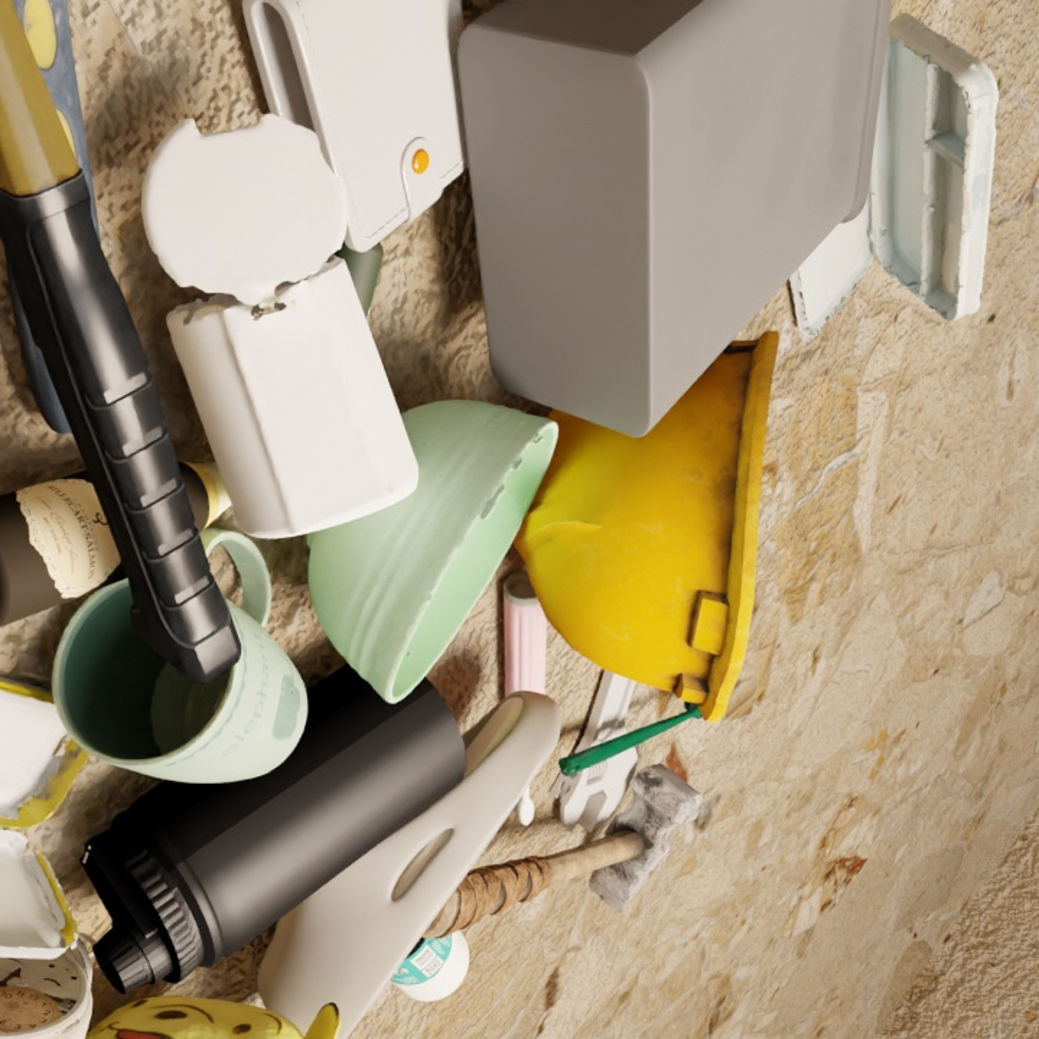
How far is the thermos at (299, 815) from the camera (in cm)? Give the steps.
Edge pixels: (94, 954), (453, 715)
Actual size across the view ≈ 21.2 cm
Size in the image = √((453 - 94)² + (954 - 715)²) = 431 px
Focal length ≈ 1320 px
Depth = focal length · actual size / size in the image = 1320 · 21.2 / 431 = 64.9 cm
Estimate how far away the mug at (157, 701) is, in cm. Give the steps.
Edge pixels: (51, 684), (305, 684)
Actual size across the view ≈ 11.1 cm
Size in the image = 305 - 51 = 254 px
Depth = focal length · actual size / size in the image = 1320 · 11.1 / 254 = 57.7 cm
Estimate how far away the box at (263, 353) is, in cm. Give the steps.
Edge pixels: (191, 119), (301, 536)
Actual size across the view ≈ 16.5 cm
Size in the image = √((301 - 191)² + (536 - 119)²) = 431 px
Depth = focal length · actual size / size in the image = 1320 · 16.5 / 431 = 50.5 cm
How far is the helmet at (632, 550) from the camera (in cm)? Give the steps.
Edge pixels: (742, 343), (708, 721)
Actual size across the view ≈ 21.0 cm
Size in the image = √((742 - 708)² + (721 - 343)²) = 380 px
Depth = focal length · actual size / size in the image = 1320 · 21.0 / 380 = 72.9 cm
